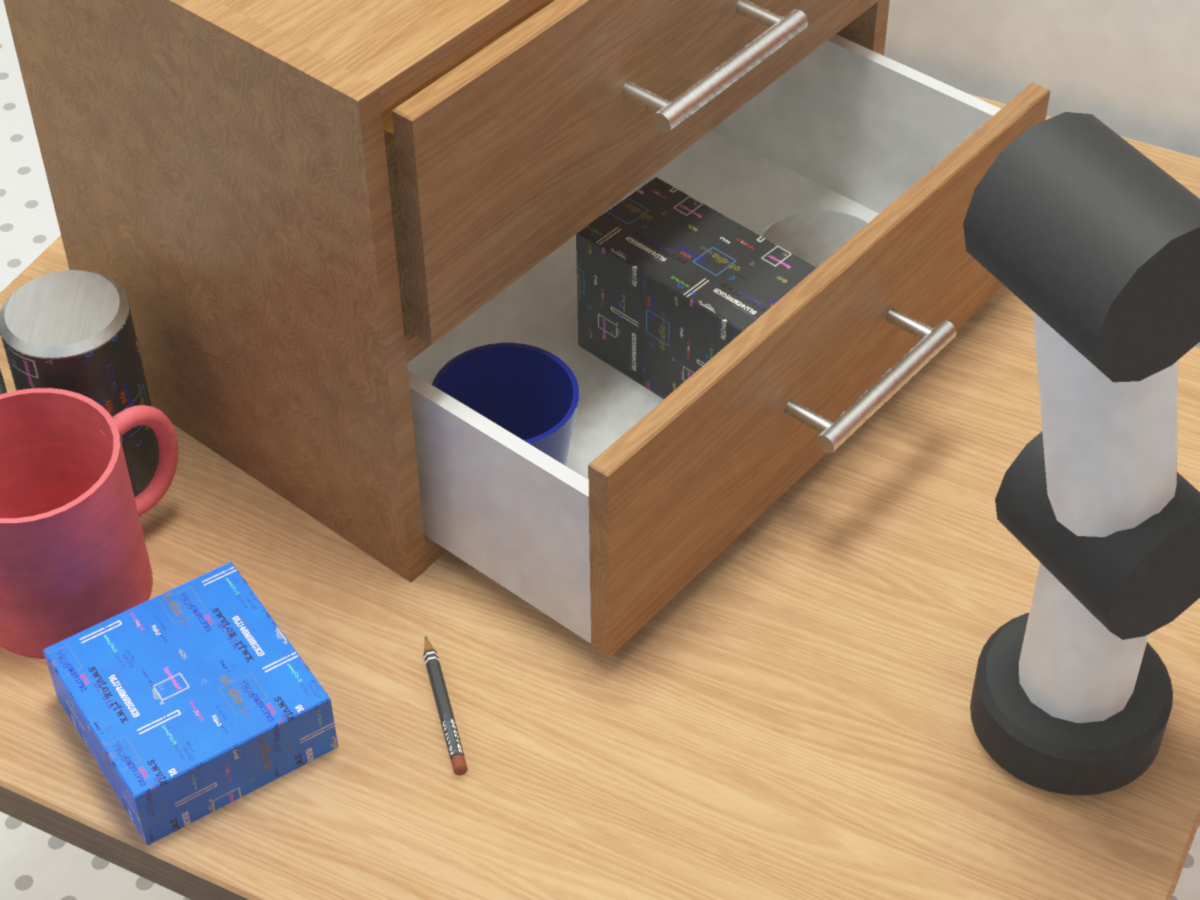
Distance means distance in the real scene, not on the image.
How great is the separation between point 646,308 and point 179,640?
306 millimetres

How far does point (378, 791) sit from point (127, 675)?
0.436 ft

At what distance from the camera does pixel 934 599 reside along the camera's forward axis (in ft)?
3.64

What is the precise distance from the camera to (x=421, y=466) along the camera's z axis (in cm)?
108.7

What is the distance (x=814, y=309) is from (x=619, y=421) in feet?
0.53

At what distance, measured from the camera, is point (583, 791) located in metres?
1.03

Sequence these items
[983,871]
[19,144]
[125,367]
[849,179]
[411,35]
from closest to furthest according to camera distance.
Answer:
[411,35] → [983,871] → [125,367] → [849,179] → [19,144]

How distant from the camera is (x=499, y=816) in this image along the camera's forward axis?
3.342 feet

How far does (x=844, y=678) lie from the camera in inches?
42.31

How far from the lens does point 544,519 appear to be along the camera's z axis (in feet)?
3.40

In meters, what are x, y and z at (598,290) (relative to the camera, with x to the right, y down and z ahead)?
(-0.001, -0.088, 1.178)

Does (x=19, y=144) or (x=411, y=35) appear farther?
(x=19, y=144)

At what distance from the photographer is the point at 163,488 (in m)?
1.13

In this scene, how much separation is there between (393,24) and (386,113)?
0.20 metres

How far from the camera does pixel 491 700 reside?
106.7 cm

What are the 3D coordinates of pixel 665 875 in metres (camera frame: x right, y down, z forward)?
(0.030, 0.198, 0.995)

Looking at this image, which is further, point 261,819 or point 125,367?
point 125,367
